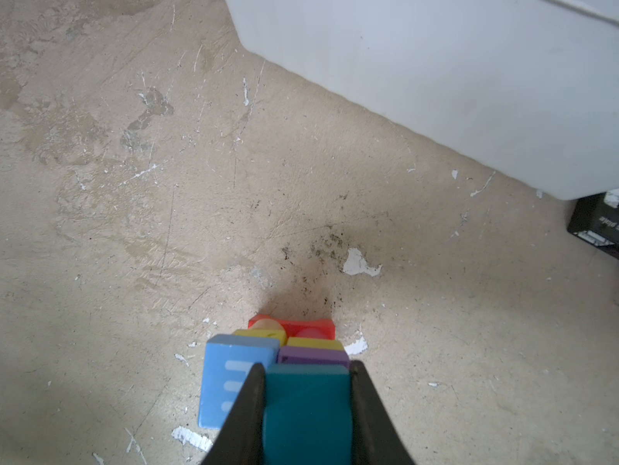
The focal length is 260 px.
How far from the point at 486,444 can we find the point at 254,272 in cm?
21.1

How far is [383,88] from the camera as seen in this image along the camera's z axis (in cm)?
19.1

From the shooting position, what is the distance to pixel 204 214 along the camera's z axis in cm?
21.9

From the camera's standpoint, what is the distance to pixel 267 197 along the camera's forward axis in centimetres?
22.1

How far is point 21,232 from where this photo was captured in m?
0.21

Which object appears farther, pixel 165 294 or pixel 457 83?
pixel 165 294

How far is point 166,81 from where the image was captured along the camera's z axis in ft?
0.77

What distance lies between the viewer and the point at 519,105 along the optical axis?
6.03 inches

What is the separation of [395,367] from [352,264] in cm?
8.0

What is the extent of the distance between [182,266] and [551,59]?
0.26 meters

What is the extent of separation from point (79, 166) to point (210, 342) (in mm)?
223

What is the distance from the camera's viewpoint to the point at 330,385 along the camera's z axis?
0.281 ft

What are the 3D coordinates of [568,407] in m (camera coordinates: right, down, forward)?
(0.194, 0.123, 0.201)

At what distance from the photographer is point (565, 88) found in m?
0.13

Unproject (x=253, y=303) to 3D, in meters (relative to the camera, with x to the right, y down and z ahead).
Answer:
(-0.045, 0.054, 0.209)

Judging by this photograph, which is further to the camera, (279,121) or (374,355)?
(279,121)

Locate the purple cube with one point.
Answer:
(313, 357)

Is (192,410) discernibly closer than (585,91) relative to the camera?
No
